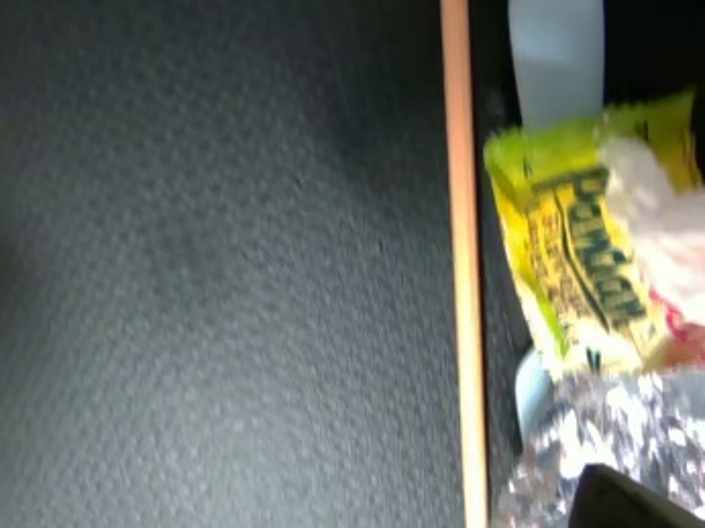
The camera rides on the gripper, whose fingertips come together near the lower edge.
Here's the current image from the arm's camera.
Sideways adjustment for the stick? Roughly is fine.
0.05m to the right
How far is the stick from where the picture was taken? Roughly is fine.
0.18m
